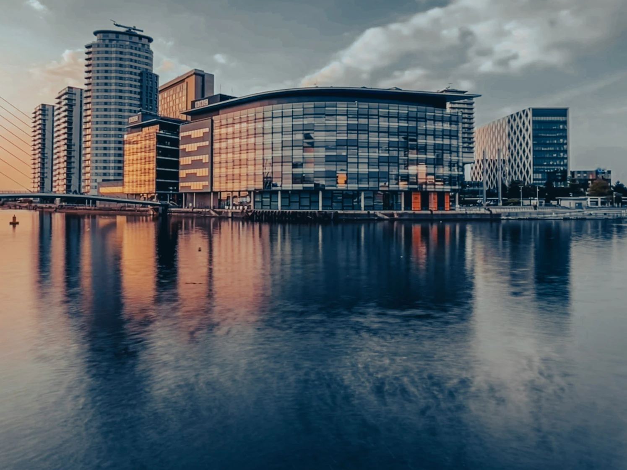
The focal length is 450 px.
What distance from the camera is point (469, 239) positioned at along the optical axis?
76.3 m

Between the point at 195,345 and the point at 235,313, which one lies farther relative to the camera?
the point at 235,313

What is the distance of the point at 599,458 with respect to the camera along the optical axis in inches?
486

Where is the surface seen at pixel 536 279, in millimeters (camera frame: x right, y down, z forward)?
(17663, 3495, 38977)

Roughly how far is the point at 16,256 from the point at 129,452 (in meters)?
47.9

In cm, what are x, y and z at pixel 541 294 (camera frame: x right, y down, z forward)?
(1527, 391, 3301)

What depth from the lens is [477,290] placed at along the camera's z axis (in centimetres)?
3346

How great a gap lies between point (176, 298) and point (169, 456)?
18432 mm

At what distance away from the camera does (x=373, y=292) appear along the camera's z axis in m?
31.9

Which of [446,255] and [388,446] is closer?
[388,446]

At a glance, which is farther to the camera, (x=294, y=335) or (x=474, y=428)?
(x=294, y=335)

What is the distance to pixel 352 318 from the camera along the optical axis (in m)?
24.8

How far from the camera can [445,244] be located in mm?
66573

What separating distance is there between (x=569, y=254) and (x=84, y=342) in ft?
185

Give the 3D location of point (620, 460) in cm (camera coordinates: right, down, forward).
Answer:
(730, 539, 1227)

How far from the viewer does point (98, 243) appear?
206 ft

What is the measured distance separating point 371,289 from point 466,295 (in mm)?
6113

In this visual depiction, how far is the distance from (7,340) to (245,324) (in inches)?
427

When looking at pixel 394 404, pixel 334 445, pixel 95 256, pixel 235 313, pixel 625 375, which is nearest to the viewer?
pixel 334 445

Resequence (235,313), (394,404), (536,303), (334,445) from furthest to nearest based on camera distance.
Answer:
(536,303) → (235,313) → (394,404) → (334,445)

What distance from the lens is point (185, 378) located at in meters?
15.7

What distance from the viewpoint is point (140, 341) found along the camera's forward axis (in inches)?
777

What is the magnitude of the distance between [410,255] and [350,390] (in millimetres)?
39244
